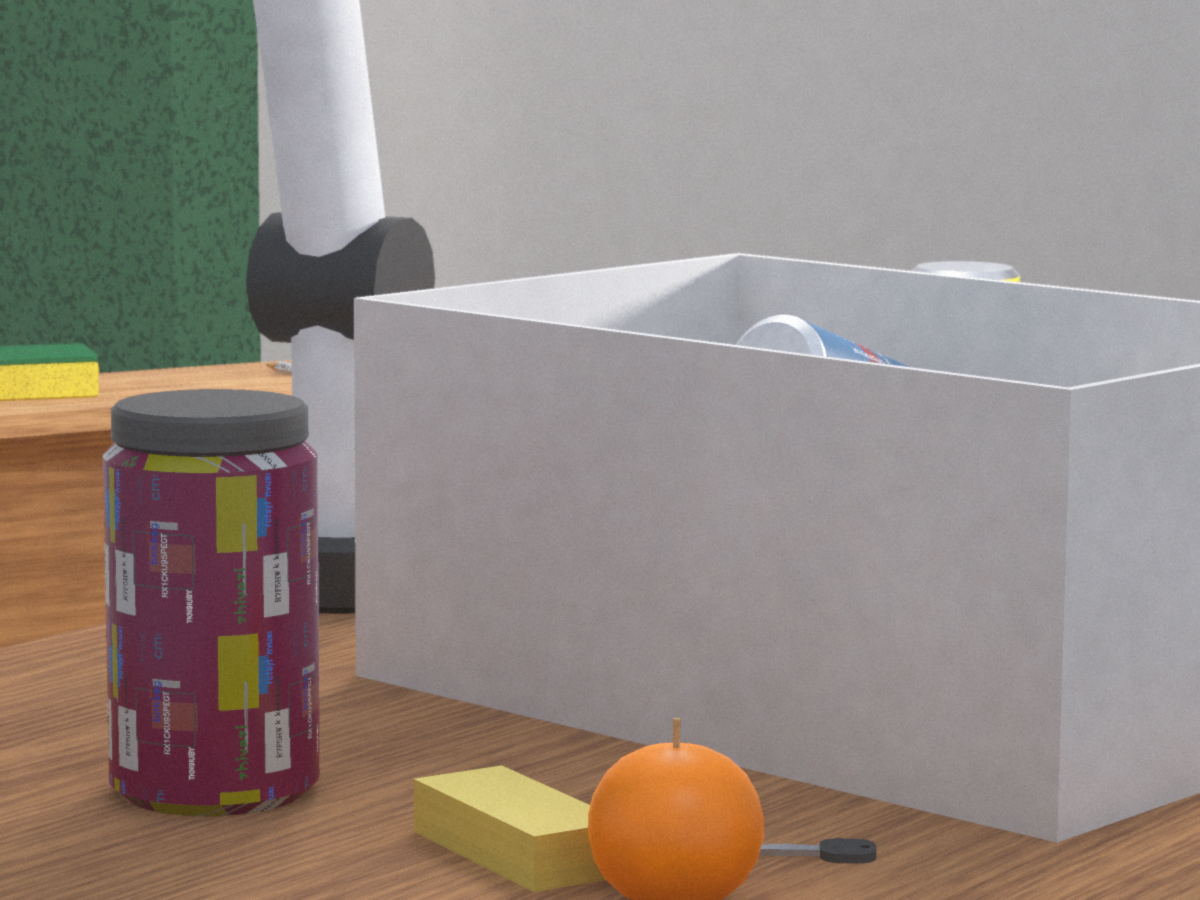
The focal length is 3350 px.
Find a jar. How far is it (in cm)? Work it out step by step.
Position in the image: (211, 601)
Endpoints: (209, 389), (212, 815)
Size in pixels = sqrt((212 - 209)**2 + (815 - 389)**2) = 426 px
True size ~ 16.4 cm
Depth = focal length * true size / size in pixels = 3350 * 16.4 / 426 = 129.0 cm
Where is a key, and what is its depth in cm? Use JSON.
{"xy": [827, 850], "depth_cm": 122.1}
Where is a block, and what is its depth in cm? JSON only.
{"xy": [508, 826], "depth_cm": 119.2}
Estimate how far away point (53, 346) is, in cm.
269.1
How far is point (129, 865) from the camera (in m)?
1.21
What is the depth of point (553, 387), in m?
1.40
